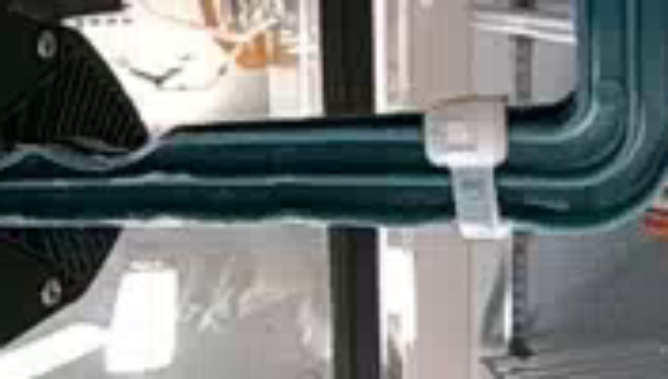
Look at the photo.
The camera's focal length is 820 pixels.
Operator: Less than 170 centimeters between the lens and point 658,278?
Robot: yes
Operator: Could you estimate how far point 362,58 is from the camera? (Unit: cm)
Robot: 63 centimeters
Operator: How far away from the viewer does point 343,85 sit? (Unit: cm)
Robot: 63 centimeters
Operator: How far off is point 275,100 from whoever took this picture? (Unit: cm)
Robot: 70 centimeters
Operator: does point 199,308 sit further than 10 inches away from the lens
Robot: yes
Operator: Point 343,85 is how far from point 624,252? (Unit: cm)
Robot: 28 centimeters
